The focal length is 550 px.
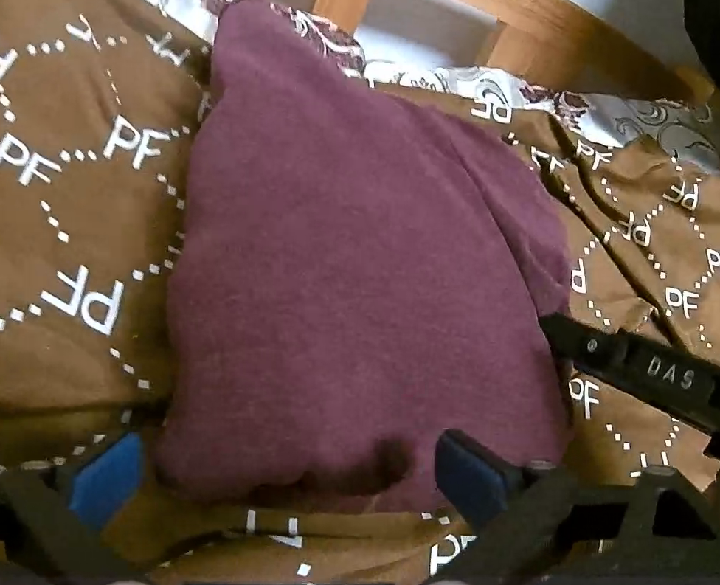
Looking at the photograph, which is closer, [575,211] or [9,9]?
[9,9]

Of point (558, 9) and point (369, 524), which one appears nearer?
point (369, 524)

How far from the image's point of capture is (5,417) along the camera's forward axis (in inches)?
6.47

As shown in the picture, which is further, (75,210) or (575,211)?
(575,211)

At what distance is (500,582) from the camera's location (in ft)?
0.207

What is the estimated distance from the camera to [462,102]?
1.265 feet

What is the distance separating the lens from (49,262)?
20.1cm

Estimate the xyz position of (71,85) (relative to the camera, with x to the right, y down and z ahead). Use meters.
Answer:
(-0.151, -0.112, 0.248)

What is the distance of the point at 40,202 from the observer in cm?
21.1

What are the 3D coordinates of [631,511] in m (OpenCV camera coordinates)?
(0.047, 0.036, 0.079)

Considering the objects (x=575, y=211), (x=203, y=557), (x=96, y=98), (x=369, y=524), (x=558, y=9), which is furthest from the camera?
(x=558, y=9)

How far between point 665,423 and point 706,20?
319 millimetres

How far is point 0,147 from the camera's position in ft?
0.672

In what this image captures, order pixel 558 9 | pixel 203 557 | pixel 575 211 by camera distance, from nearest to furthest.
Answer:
pixel 203 557 < pixel 575 211 < pixel 558 9

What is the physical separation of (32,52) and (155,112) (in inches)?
3.18

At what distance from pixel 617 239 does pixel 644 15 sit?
41.2 centimetres

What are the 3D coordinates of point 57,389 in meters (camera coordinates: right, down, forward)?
(-0.111, 0.036, 0.179)

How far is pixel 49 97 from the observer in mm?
236

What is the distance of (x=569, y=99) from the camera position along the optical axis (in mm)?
513

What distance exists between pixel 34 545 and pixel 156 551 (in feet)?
0.387

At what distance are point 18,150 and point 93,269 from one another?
72 mm

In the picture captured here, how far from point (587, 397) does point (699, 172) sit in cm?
24.4

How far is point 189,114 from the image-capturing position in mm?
301
